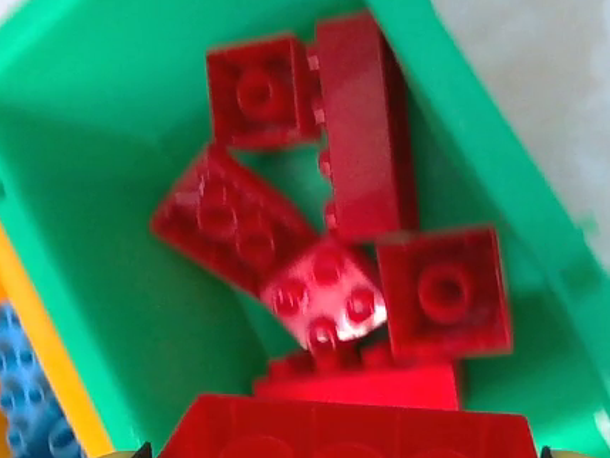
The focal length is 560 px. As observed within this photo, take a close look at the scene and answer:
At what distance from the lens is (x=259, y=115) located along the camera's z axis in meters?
0.18

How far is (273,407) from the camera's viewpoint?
0.08 metres

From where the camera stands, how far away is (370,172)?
16.1cm

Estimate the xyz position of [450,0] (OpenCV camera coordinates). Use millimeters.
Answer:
(48, -74, 186)

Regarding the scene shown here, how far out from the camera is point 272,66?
7.22 inches

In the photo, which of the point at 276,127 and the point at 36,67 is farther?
the point at 276,127

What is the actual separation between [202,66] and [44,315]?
0.09m

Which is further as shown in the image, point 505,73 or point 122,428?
point 505,73

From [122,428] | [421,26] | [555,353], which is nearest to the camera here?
[421,26]

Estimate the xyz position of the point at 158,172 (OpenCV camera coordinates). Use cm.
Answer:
(-5.3, -2.0, 21.1)

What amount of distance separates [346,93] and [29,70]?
86mm

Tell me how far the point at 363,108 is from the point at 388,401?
0.09 m

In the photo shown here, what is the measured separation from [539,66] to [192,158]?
0.415ft

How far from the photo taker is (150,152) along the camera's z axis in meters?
0.21

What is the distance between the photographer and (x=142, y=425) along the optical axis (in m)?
0.14

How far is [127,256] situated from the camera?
170mm

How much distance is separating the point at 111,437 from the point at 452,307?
0.09 meters

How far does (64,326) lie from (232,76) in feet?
0.30

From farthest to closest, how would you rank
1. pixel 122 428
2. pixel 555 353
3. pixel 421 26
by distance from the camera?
pixel 555 353
pixel 122 428
pixel 421 26

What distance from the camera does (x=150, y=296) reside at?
16.8 cm

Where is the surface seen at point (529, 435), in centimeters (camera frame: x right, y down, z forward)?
(3.2, 3.0, 7.6)

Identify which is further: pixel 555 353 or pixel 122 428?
pixel 555 353

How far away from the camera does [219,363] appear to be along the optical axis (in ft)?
0.58
